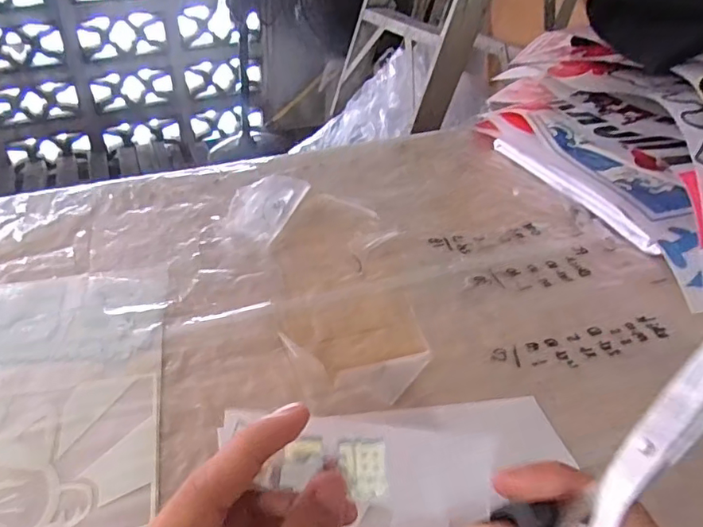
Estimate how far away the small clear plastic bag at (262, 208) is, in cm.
57.4
